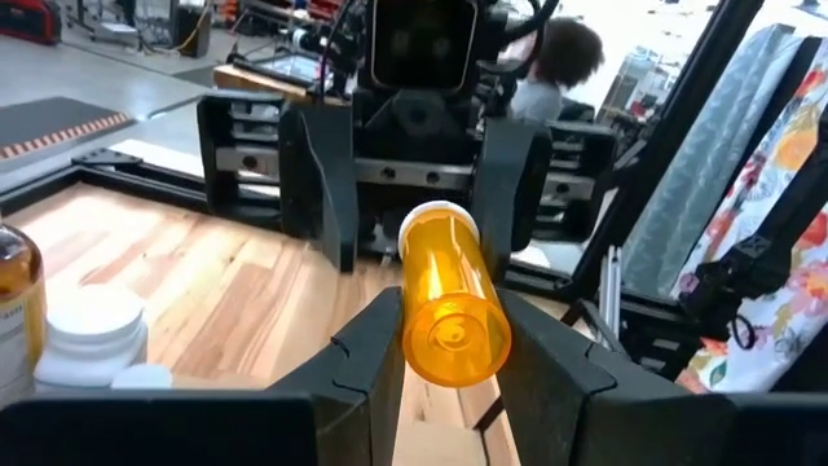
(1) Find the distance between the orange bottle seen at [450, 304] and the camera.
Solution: 3.4in
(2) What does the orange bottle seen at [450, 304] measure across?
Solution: 0.8in
